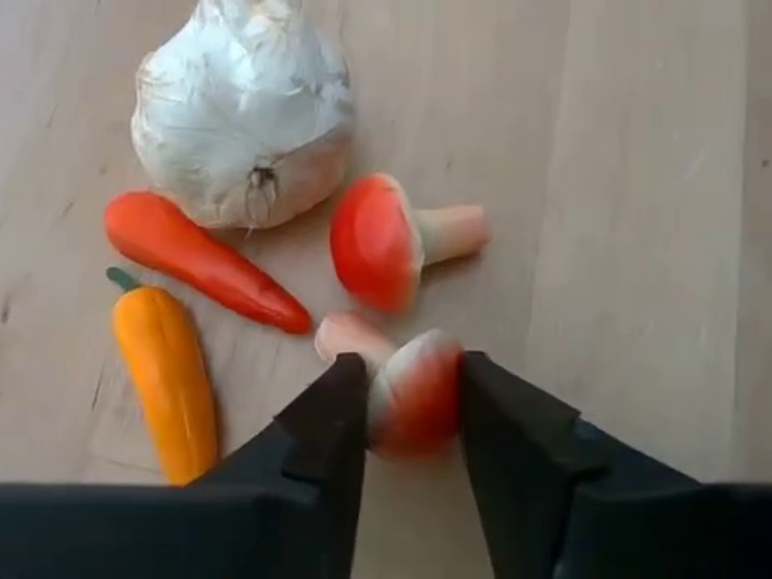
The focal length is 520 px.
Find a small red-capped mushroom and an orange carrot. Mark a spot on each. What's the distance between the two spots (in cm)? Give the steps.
Small red-capped mushroom: at (409, 394), depth ≈ 9.4 cm
Orange carrot: at (166, 378), depth ≈ 10.6 cm
Offset in the image plane ≈ 4.8 cm
Depth offset = 10.6 - 9.4 = 1.2 cm
Distance = √(offset in the image plane² + depth offset²) = √(4.8² + 1.2²) = 4.9 cm
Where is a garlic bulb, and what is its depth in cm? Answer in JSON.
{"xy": [242, 110], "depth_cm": 9.3}
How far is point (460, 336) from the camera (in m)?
0.12
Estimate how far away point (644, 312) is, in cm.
11.6
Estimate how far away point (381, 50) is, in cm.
13.5
